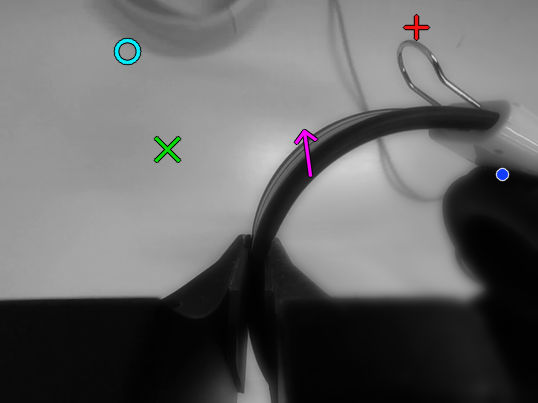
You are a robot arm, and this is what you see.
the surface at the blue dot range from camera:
0.130 m
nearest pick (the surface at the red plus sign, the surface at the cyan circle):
the surface at the cyan circle
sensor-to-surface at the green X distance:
0.335 m
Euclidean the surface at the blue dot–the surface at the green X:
0.289 m
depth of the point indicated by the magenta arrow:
0.361 m
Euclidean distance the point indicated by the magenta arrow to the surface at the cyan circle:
0.202 m
